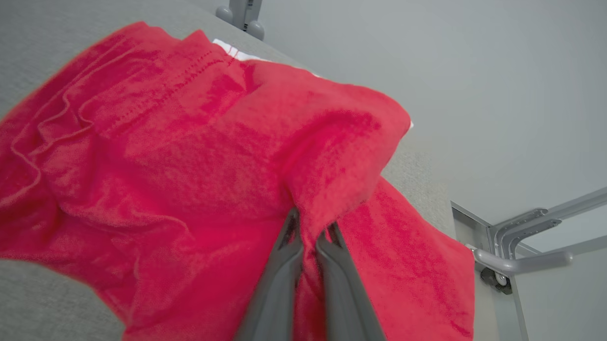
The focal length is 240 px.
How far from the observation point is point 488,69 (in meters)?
0.49

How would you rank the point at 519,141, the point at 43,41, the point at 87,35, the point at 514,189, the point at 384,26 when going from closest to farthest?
the point at 43,41 < the point at 87,35 < the point at 384,26 < the point at 519,141 < the point at 514,189

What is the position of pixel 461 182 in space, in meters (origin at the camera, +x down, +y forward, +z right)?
(0.033, 0.686, 0.455)

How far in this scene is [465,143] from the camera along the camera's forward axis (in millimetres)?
606

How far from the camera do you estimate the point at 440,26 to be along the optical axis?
0.47m

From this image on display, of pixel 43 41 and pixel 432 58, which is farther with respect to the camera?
pixel 432 58

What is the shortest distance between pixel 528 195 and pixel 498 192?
0.250 ft

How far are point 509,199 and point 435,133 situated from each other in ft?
1.06

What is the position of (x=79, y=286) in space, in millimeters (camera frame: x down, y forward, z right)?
(64, 125, -125)

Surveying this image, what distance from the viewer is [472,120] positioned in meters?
0.57

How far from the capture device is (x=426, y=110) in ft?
1.91

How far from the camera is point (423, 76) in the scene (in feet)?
1.76

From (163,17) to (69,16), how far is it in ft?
0.29

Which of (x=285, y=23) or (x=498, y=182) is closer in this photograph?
(x=285, y=23)

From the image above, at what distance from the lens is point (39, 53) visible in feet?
0.66

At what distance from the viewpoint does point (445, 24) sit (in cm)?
46.6

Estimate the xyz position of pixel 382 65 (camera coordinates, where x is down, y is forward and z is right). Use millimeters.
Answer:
(-228, 546, 172)

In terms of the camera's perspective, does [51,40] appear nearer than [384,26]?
Yes

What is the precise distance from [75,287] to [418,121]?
658 millimetres

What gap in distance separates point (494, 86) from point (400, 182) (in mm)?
400

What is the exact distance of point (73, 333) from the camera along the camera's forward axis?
0.373 ft

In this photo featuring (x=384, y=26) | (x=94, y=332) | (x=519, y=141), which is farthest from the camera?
(x=519, y=141)

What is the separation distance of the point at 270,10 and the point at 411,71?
0.33m
